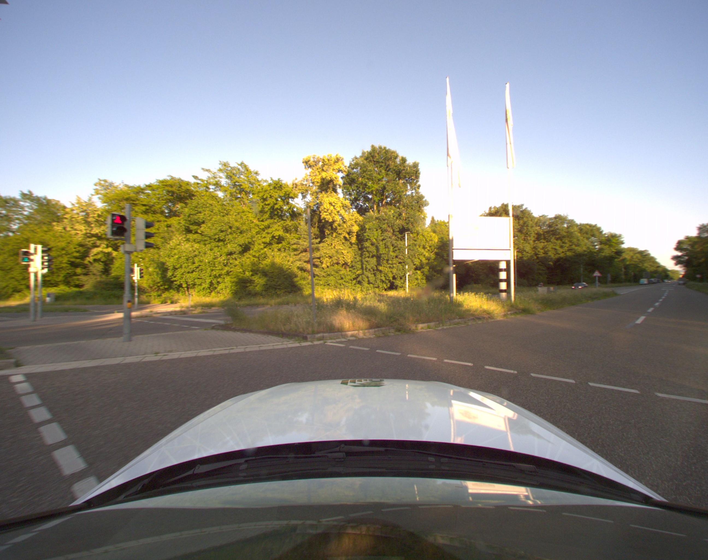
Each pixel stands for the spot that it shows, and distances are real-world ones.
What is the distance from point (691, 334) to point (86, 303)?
3834 centimetres

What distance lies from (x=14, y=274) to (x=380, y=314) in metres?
43.2

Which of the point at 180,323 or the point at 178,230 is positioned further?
the point at 178,230

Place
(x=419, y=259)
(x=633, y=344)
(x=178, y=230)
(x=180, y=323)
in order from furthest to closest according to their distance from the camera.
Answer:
(x=419, y=259) → (x=178, y=230) → (x=180, y=323) → (x=633, y=344)

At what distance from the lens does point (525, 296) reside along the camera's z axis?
15952 mm

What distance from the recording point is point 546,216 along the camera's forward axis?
7569 cm

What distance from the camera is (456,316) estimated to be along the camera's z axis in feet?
32.2

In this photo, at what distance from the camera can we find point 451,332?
7.63m

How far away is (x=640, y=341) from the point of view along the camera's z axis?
266 inches

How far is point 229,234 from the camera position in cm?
2906

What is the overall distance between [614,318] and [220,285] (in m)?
29.6

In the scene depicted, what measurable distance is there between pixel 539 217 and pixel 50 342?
8549 centimetres

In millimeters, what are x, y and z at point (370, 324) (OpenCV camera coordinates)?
(335, 1338, 7851)

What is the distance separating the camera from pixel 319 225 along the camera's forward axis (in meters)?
41.3

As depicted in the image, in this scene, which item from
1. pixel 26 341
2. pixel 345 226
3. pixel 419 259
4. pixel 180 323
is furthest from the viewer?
pixel 419 259

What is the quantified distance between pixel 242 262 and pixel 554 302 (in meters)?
27.9

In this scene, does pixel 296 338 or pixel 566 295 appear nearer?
pixel 296 338

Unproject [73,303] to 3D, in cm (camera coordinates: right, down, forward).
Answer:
(-2652, 225, 2456)

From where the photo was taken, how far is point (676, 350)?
5.91 metres

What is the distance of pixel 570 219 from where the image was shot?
6821 cm

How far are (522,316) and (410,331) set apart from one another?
20.3 ft

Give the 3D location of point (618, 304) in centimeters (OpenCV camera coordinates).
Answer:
(1675, 166, 1707)

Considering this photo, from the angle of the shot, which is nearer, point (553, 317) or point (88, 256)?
point (553, 317)
